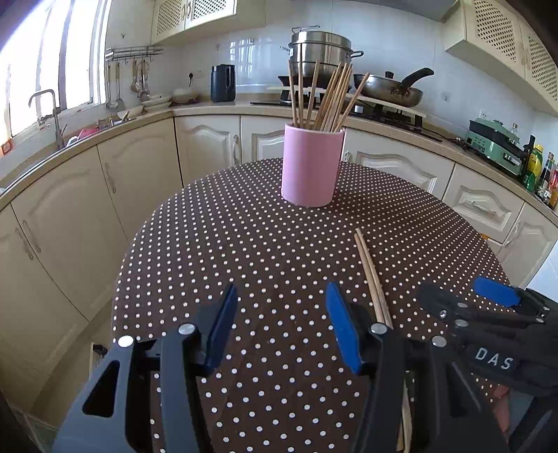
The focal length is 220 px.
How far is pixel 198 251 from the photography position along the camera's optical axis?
0.737ft

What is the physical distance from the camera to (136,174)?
781 millimetres

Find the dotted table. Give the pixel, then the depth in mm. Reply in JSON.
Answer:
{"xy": [209, 244], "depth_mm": 237}

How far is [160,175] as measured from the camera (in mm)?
925

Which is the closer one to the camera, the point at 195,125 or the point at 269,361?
the point at 269,361

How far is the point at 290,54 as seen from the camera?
706 millimetres

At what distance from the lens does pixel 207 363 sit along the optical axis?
0.205 ft

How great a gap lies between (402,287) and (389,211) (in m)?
0.159

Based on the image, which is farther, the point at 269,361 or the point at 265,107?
the point at 265,107

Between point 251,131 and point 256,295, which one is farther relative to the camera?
point 251,131

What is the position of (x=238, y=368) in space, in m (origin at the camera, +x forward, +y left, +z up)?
(0.131, 0.031, -0.098)

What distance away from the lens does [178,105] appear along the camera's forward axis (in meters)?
1.118

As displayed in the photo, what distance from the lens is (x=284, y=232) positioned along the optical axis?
258mm

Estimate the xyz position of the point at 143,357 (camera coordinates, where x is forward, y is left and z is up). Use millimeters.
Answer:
(60, 54, -48)

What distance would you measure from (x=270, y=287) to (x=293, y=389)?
0.095m

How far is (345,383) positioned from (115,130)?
1004mm

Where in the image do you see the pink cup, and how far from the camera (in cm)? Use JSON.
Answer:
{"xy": [311, 163], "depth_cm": 26.7}

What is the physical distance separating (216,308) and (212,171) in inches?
39.18

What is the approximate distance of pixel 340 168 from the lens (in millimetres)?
440

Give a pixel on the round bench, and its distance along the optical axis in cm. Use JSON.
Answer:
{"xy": [243, 251], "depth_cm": 23.0}
